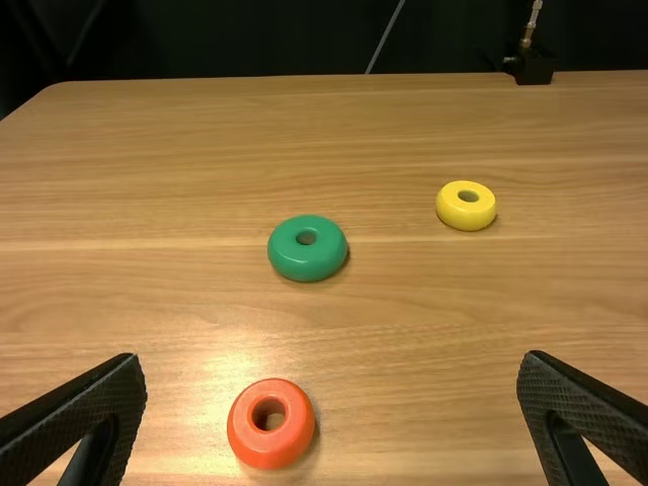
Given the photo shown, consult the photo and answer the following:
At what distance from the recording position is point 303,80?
560 mm

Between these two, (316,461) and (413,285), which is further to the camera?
(413,285)

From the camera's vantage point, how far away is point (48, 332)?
0.830 feet

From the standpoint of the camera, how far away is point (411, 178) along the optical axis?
37.3 cm

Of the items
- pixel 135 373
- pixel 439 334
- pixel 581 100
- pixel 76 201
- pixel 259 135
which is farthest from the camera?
pixel 581 100

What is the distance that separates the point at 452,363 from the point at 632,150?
340mm

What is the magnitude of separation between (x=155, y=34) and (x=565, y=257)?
1.984 ft

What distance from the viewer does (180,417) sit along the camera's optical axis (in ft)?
0.693

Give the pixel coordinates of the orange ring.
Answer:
[271,444]

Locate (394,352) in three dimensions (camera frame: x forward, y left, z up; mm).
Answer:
(238, -40, -67)

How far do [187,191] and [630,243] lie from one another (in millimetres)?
372

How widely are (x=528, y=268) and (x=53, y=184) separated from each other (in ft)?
1.405

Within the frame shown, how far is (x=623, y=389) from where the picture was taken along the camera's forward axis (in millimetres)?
218

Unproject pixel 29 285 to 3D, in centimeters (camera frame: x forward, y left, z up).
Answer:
(28.4, 21.6, -3.2)

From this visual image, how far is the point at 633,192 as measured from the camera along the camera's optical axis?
0.352 metres

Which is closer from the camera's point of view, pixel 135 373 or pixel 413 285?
pixel 135 373

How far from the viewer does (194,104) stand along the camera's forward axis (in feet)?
1.666

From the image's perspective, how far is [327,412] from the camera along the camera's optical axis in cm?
21.2
